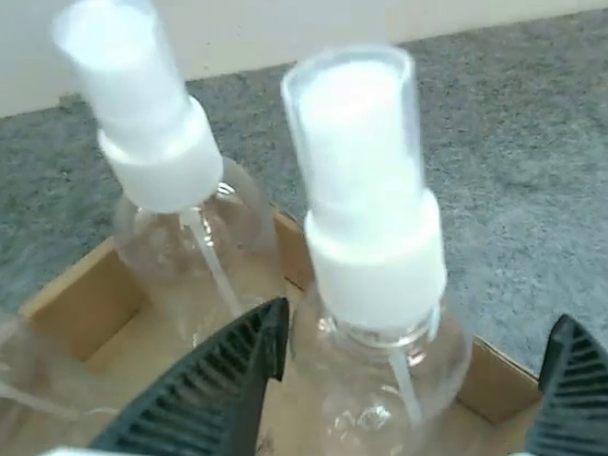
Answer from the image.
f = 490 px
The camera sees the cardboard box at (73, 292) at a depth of 0.183 m.
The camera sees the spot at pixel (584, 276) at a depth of 0.202 m.
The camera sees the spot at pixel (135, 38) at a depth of 0.082 m.
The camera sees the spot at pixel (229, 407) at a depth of 0.093 m.
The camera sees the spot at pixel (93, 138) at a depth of 0.284 m.
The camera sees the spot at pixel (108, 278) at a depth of 0.194 m.
